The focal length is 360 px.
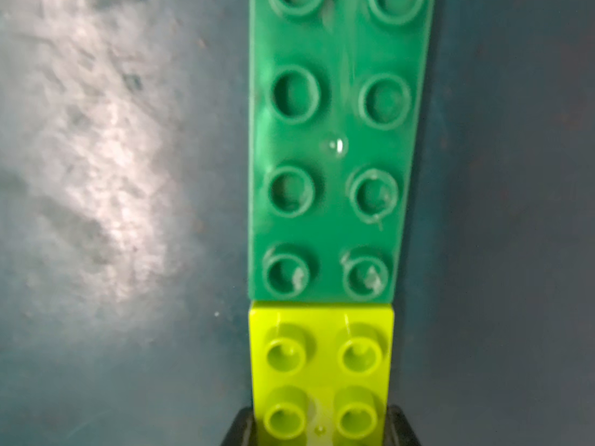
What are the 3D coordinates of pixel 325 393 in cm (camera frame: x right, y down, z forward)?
(0.7, 3.8, 8.6)

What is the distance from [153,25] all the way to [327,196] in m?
0.05

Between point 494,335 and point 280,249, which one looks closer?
point 280,249

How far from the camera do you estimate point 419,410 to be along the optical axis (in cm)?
11.0

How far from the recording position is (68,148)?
0.08 metres

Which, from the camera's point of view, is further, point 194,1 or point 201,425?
point 201,425

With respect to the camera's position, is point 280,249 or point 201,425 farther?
point 201,425

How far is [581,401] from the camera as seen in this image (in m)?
0.11

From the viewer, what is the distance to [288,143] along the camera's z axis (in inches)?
2.81

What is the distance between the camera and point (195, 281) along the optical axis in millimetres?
94

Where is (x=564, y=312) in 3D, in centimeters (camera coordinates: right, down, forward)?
(7.7, 2.4, 10.3)

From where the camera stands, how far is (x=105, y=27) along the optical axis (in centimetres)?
7.7

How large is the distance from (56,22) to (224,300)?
6.8cm

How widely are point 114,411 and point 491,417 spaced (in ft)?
0.37

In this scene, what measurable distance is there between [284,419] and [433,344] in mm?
46

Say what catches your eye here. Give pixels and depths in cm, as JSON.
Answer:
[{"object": "dark green brick", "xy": [338, 119], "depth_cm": 7.1}, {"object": "lime brick", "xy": [321, 356], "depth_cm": 8.4}]

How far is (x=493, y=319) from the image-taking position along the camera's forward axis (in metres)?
0.10

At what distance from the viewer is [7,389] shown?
0.10 metres
